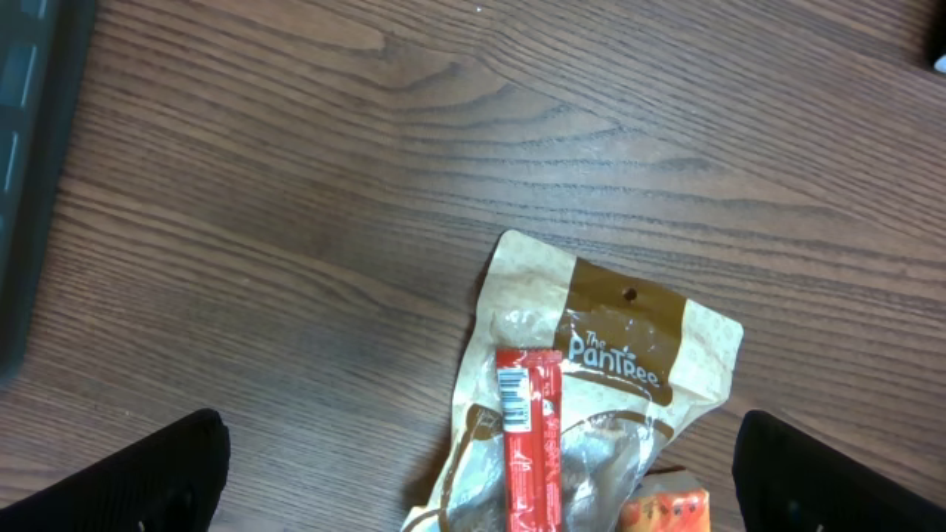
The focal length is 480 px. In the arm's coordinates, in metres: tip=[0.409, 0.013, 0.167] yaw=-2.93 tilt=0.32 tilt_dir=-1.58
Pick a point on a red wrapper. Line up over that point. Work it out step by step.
Red wrapper: pixel (526, 367)
Spot straight below the gripper: (449, 284)
Error right in the image: about 0.039 m
Error up in the image: about -0.037 m
Image right, in the arm's axes = (cos(yaw), sin(yaw)) = (cos(-2.93), sin(-2.93)) = (-0.978, -0.210)
Image up, in the arm's axes = (-sin(yaw), cos(yaw)) = (0.210, -0.978)
Move = error right * image right + error up * image up = 0.039 * (-0.978, -0.210) + (-0.037) * (0.210, -0.978) = (-0.046, 0.028) m
Target = tip + move = (0.409, 0.013) + (-0.046, 0.028) = (0.363, 0.041) m
Distance to move = sqrt((-0.046)^2 + 0.028^2) = 0.054 m
Lined up to begin with (within 0.02 m)? 0.054 >= 0.02, so no
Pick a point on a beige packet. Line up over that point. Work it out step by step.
Beige packet: pixel (648, 346)
Spot straight below the gripper: (449, 284)
Error right in the image: about 0.106 m
Error up in the image: about -0.029 m
Image right, in the arm's axes = (cos(yaw), sin(yaw)) = (cos(-2.93), sin(-2.93)) = (-0.978, -0.210)
Image up, in the arm's axes = (-sin(yaw), cos(yaw)) = (0.210, -0.978)
Move = error right * image right + error up * image up = 0.106 * (-0.978, -0.210) + (-0.029) * (0.210, -0.978) = (-0.110, 0.006) m
Target = tip + move = (0.409, 0.013) + (-0.110, 0.006) = (0.299, 0.019) m
Distance to move = sqrt((-0.110)^2 + 0.006^2) = 0.110 m
Lined up to begin with (within 0.02 m)? 0.110 >= 0.02, so no
